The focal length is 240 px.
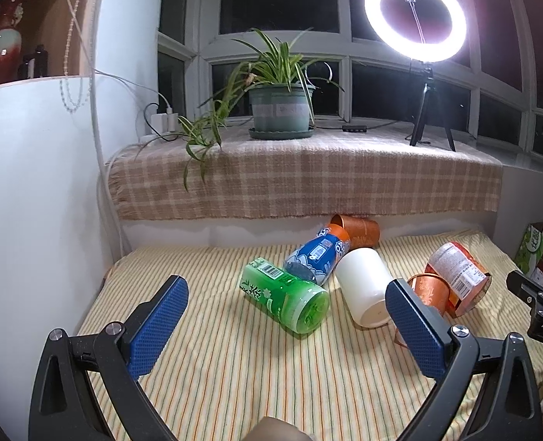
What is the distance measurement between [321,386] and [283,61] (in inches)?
21.49

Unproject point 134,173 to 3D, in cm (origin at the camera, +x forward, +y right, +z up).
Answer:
(41.3, -27.5, 9.2)

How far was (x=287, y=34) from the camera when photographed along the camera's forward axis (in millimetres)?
865

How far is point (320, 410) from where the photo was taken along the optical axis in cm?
18.7

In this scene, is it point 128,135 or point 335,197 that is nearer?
point 335,197

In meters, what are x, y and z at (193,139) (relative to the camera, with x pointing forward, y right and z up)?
(0.356, -0.129, 0.131)

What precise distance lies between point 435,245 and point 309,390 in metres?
0.40

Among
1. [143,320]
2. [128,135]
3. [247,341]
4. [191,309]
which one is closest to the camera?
[143,320]

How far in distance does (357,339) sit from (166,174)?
42.0 cm

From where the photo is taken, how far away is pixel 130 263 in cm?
43.2

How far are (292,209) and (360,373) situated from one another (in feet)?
1.00

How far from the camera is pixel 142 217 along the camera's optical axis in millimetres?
458

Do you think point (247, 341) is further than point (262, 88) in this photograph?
No

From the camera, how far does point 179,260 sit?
44.0 centimetres

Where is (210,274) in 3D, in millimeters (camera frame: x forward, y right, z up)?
(403, -109, -96)

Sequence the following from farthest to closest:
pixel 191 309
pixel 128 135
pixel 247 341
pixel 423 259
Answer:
pixel 128 135 > pixel 423 259 > pixel 191 309 > pixel 247 341

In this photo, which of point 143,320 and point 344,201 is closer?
point 143,320

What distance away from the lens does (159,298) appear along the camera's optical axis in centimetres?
8.4

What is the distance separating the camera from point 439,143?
48.8 centimetres

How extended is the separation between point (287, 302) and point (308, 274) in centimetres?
6.9

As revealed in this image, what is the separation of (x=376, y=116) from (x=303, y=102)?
82.9 cm

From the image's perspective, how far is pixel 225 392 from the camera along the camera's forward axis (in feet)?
0.69

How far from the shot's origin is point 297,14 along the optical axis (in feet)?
2.72
